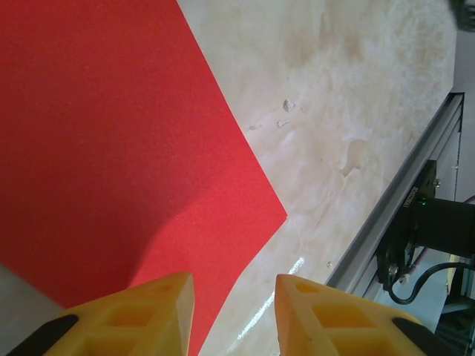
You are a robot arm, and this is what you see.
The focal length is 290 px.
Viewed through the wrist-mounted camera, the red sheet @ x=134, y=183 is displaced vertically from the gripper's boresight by 2.6 cm up.
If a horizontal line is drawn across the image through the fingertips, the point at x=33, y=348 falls below it.
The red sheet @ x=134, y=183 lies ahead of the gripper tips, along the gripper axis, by 2.2 cm.
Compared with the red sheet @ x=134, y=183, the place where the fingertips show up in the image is lower.
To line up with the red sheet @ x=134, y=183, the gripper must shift left.
